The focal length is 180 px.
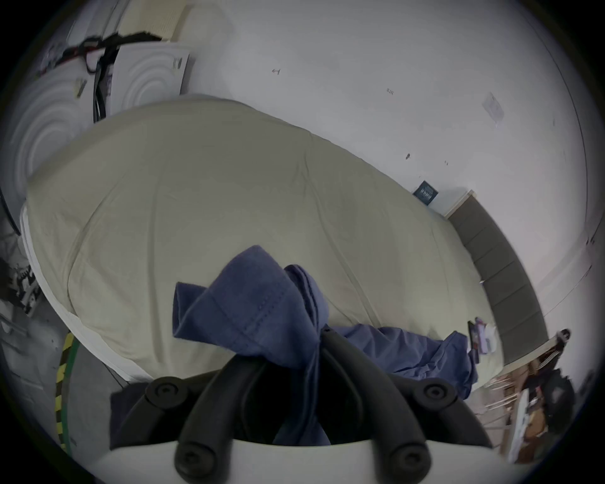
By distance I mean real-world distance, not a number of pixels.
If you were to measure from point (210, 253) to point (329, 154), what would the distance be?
27.16 inches

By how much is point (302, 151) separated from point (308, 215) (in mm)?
362

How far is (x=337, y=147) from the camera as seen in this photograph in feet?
2.959

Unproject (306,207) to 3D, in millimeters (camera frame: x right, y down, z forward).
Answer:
(9, -80, 397)

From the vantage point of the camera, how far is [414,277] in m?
0.420

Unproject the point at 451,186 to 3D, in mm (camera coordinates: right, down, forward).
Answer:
(1130, -430, 1011)

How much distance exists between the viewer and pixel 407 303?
0.348 metres

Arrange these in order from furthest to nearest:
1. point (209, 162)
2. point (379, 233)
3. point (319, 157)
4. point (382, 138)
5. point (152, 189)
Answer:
point (382, 138) → point (319, 157) → point (379, 233) → point (209, 162) → point (152, 189)

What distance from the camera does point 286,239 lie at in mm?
313

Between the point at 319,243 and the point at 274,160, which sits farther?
the point at 274,160

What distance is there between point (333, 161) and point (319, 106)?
492mm

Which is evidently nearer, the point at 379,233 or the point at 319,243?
the point at 319,243

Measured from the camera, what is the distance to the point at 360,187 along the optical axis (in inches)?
24.45

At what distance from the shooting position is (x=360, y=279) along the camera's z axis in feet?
1.090

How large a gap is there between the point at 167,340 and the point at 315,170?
0.560m

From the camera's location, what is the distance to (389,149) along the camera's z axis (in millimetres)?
965

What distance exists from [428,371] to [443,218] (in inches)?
50.19

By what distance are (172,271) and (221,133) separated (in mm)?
483

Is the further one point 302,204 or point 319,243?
point 302,204

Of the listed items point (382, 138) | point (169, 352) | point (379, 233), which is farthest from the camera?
point (382, 138)

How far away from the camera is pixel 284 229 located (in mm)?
326

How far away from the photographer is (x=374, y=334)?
0.249 m

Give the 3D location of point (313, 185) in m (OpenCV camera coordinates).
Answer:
(0.028, -0.156, 0.469)
